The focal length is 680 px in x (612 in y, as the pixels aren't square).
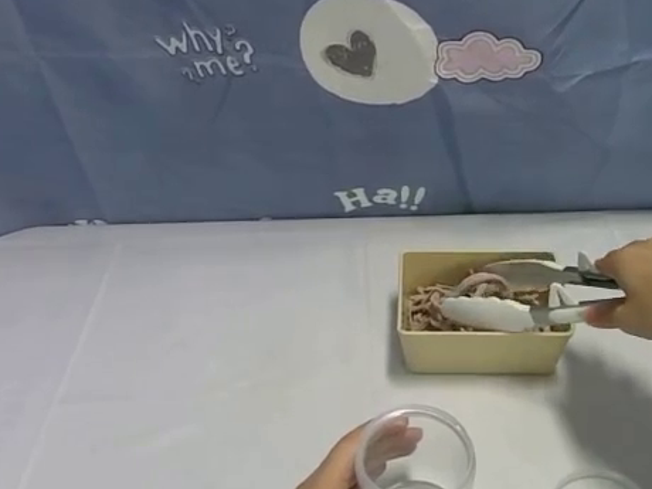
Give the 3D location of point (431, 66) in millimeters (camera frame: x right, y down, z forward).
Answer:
(93, -174, 580)

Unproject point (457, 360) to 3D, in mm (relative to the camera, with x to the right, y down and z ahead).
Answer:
(115, 111, 586)

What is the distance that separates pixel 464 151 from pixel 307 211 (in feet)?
0.657

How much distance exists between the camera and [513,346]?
578 mm

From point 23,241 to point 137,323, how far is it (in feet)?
0.662

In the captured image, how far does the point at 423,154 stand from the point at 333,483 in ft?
1.222

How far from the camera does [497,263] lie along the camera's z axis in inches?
23.37

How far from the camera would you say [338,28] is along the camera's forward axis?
1.871 ft

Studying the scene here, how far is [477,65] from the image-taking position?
0.578 meters

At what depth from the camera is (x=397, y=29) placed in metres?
0.559

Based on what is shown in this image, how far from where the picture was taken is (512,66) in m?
0.572

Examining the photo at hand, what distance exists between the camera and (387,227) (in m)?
0.790

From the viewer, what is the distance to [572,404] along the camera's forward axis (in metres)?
0.559

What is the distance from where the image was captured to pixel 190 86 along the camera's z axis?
64.2 centimetres

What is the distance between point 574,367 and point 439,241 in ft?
0.719

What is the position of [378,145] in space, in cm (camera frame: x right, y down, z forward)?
(5.3, -11.1, 67.3)
